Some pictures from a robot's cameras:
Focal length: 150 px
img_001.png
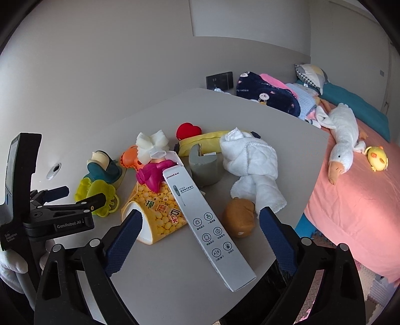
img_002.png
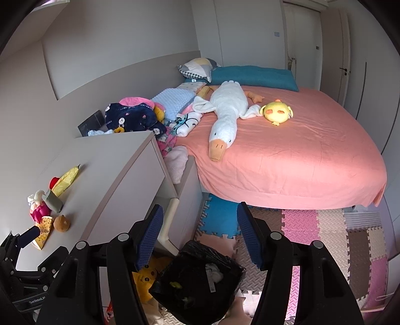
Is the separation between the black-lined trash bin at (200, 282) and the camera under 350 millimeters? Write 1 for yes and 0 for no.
0
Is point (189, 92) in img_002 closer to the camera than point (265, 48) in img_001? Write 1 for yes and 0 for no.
0
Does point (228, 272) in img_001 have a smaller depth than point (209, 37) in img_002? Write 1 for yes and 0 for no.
1
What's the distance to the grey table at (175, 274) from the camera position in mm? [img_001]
135
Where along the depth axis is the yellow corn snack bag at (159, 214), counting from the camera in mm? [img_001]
152
